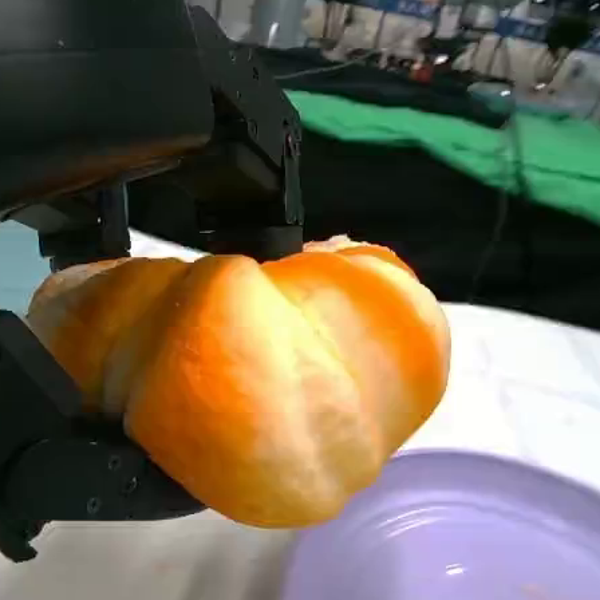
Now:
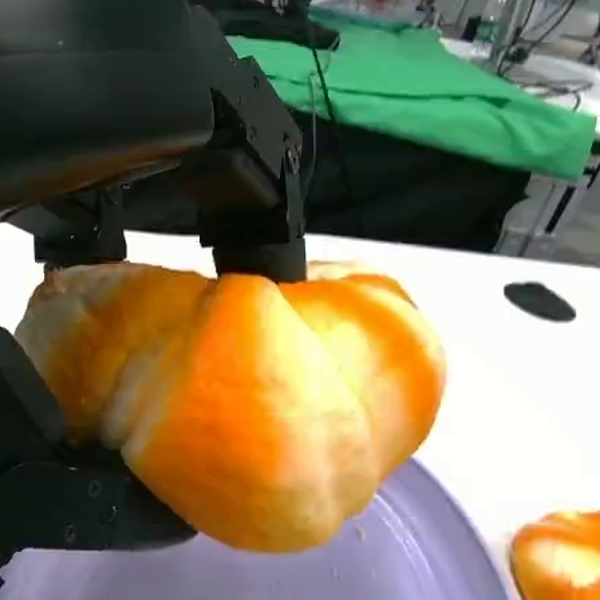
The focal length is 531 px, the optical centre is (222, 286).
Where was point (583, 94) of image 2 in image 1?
out of view
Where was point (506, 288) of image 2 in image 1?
out of view
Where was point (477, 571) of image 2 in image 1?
out of view
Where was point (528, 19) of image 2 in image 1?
out of view
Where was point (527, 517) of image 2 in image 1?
out of view
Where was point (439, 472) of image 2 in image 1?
out of view
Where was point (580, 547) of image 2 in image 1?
out of view
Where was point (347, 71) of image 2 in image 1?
[531, 151]
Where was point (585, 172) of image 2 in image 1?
out of view
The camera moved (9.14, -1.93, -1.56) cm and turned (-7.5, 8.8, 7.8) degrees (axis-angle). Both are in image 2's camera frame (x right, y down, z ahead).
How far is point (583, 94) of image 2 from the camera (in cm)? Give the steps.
Match in image 1: out of view, so can't triangulate
Estimated depth ≈ 99.6 cm
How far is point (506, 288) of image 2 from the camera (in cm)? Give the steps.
Match in image 1: out of view, so can't triangulate
Estimated depth ≈ 45.6 cm
